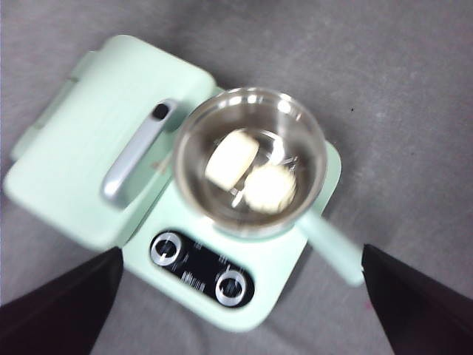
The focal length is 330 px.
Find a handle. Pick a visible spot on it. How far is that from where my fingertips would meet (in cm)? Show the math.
Where the fingertips would meet: at (245, 256), depth ≈ 12.3 cm
Handle: at (335, 248), depth ≈ 32.0 cm
Forward = object depth - fingertip depth = 32.0 - 12.3 = 19.7 cm
Right of the fingertips ≈ 8.9 cm
Down from the fingertips ≈ 3.9 cm
Straight-line distance = sqrt(forward^2 + right^2 + down^2) = sqrt(19.7^2 + 8.9^2 + 3.9^2) = 22.0 cm
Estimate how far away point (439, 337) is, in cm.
8.1
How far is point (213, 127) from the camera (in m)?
0.35
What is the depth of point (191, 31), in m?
0.54
